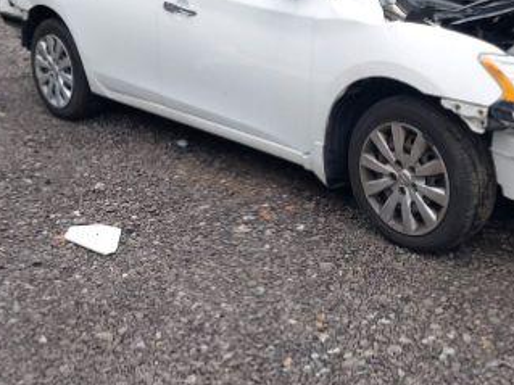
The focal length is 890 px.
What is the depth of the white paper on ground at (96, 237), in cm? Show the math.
Opposite edges: (64, 232), (118, 245)
Actual span ≈ 26.9 cm
Apparent span = √((118 − 64)² + (245 − 232)²) = 56 px
Depth = focal length × actual span / apparent span = 890 × 26.9 / 56 = 427.5 cm
